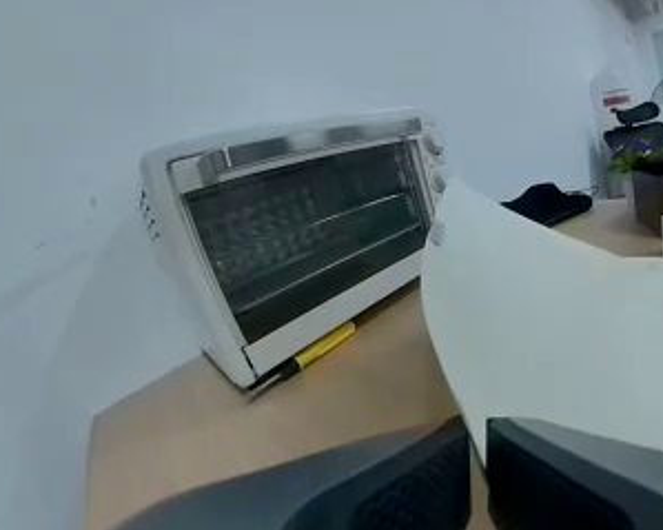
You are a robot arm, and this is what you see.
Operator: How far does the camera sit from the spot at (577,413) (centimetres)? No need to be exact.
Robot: It's 15 centimetres away.
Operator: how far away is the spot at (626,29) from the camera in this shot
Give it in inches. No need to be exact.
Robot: 95 inches or so.
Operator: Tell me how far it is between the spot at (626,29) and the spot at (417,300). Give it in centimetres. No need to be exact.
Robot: roughly 477 centimetres
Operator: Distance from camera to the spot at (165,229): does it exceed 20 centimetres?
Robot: yep
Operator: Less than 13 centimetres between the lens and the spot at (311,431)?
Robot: nope
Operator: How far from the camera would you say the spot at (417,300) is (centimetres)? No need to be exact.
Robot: About 46 centimetres.
